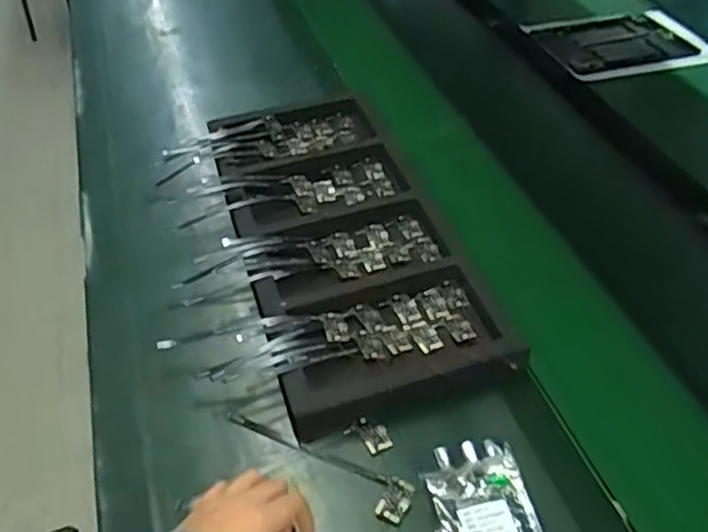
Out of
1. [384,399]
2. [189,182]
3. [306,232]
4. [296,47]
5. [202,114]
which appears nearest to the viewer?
[384,399]

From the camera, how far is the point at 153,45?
1.244 metres

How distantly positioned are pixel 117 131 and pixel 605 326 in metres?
0.743

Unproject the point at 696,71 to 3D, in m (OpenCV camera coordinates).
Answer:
(0.579, -0.329, 1.183)

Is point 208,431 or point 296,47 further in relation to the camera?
point 296,47

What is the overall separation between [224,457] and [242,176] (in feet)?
1.232

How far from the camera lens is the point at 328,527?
0.550 metres

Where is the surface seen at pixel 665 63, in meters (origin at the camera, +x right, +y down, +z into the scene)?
(0.524, -0.340, 1.176)

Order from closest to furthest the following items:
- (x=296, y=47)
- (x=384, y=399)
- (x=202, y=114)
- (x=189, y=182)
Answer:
(x=384, y=399) < (x=189, y=182) < (x=202, y=114) < (x=296, y=47)

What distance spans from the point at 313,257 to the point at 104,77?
0.612 m

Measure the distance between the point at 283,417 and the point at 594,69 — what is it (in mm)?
810

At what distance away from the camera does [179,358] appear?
26.13 inches

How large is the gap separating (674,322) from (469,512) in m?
0.530

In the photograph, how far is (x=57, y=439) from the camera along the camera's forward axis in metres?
2.388

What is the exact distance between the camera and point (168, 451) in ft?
2.022

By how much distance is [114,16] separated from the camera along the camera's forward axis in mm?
1343

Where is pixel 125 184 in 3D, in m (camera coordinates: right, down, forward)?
(-0.298, -0.106, 0.911)

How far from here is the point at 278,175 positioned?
34.24 inches

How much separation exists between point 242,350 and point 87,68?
28.97 inches

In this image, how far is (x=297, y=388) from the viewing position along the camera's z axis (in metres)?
0.615

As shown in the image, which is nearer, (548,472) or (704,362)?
(548,472)

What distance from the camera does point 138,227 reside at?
0.842 meters

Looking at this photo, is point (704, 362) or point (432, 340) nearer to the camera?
point (432, 340)
